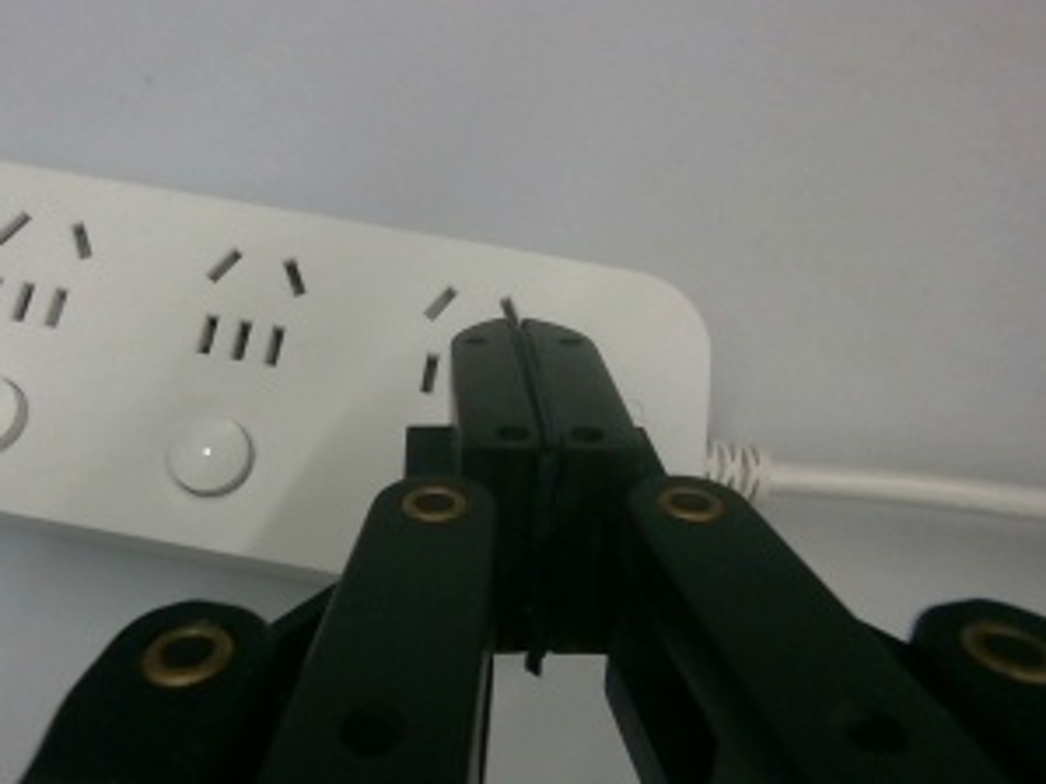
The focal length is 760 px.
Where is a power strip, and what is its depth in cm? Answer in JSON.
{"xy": [43, 344], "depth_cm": 14.1}
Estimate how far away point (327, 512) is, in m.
0.135
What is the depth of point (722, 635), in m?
0.060
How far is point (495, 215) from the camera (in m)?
0.187
